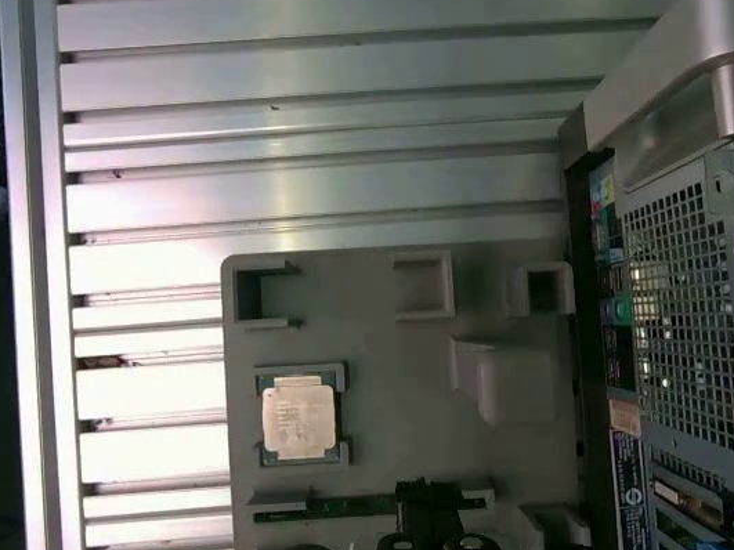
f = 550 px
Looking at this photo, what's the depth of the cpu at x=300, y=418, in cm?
32.5 centimetres from the camera.
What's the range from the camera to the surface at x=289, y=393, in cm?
32.7 centimetres from the camera.
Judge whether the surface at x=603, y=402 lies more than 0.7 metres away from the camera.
No.
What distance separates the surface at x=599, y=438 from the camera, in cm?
The surface at x=599, y=438 sits about 32.4 centimetres away.
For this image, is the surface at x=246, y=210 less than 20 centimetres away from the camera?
No.
